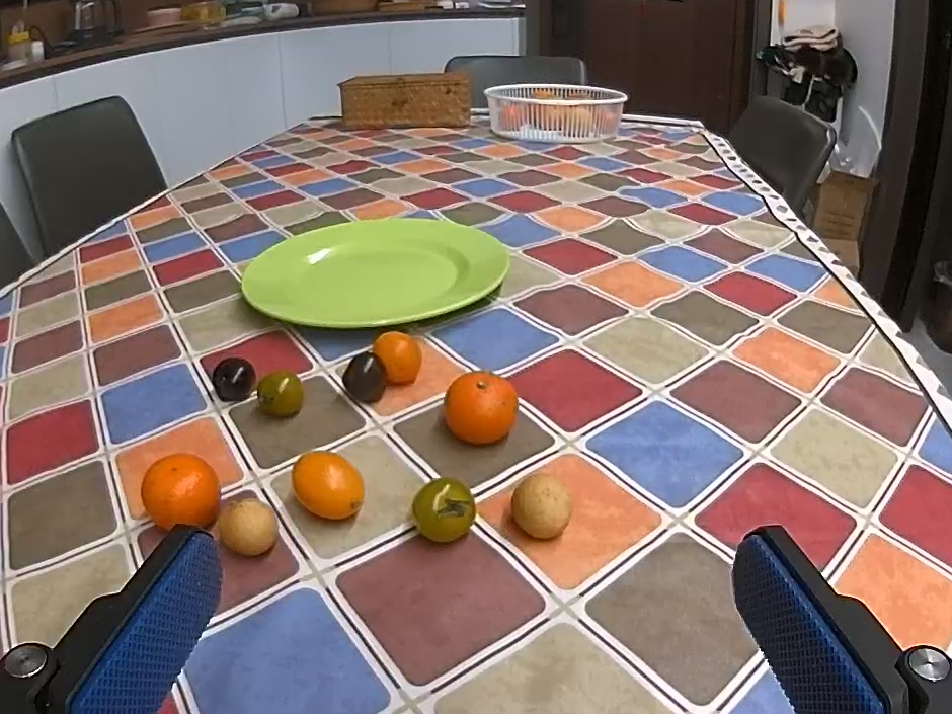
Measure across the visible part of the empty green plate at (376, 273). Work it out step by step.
Actual size ≈ 21.9 cm
Edges: (240, 282), (511, 264)
Apparent size = √((511 − 240)² + (282 − 264)²) = 272 px
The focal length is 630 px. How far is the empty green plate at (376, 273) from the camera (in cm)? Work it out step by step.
Distance = focal length × actual size / apparent size = 630 × 21.9 / 272 = 50.7 cm
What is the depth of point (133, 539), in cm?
26.2
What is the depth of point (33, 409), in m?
0.353
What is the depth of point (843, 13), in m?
1.850
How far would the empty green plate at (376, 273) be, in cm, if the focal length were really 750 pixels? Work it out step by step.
Distance = focal length × actual size / apparent size = 750 × 21.9 / 272 = 60.4 cm
